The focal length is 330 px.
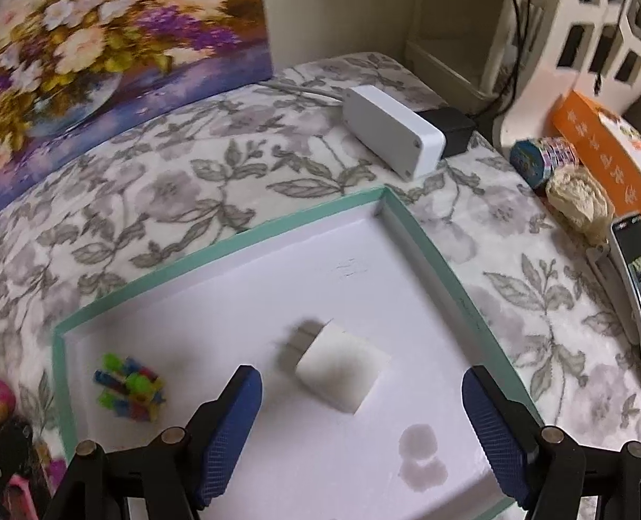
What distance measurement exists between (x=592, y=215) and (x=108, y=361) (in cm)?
40.5

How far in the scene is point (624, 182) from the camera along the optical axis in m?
0.226

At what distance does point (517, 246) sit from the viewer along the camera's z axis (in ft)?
0.793

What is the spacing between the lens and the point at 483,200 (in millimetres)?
270

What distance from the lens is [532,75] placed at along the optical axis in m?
0.229

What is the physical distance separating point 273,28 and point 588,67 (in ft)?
1.457

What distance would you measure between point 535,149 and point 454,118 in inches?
3.59

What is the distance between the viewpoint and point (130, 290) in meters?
0.207

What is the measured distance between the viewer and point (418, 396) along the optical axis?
183 mm

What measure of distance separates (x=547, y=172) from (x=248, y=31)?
390mm

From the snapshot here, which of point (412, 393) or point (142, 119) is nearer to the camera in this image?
point (412, 393)

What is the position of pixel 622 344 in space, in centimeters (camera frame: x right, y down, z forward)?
(26.3, 7.0, 18.5)

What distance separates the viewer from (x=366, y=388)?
0.163 m

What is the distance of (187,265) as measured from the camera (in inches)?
8.56

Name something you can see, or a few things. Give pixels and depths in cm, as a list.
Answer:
- white box (392, 129): 26.7 cm
- white plug charger (341, 372): 16.9 cm
- orange carton (619, 161): 22.8 cm
- colourful block toy (130, 386): 15.4 cm

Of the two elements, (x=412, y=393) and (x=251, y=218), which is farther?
(x=251, y=218)

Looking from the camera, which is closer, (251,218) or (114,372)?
(114,372)

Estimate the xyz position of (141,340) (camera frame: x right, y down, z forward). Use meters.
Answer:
(-0.136, 0.057, 0.211)
